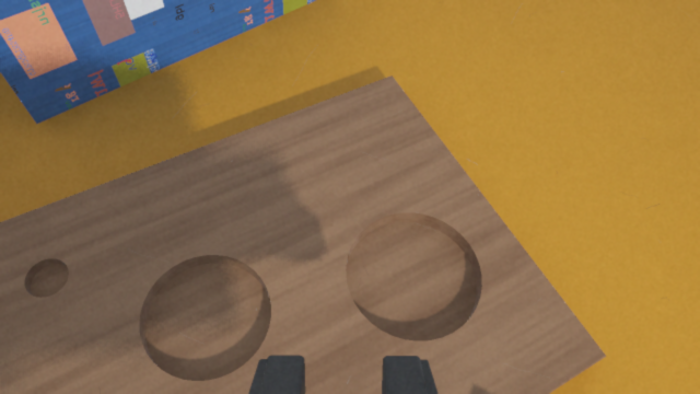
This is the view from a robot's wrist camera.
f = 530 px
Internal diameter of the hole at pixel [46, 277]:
1.4cm
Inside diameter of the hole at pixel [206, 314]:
4.4cm
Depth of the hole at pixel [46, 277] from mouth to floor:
0.5cm
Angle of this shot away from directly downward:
31 degrees
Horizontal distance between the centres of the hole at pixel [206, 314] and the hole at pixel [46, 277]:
5.8cm
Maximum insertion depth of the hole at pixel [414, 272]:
0.8cm
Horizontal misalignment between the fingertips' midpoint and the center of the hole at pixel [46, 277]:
10.9cm
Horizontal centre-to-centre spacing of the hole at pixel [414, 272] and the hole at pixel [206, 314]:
7.5cm
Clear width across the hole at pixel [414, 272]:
5.0cm
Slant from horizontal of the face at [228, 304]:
0 degrees
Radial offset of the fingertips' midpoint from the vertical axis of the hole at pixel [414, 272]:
5.5cm
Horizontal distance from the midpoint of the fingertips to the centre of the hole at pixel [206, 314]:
5.3cm
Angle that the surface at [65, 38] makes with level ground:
90 degrees
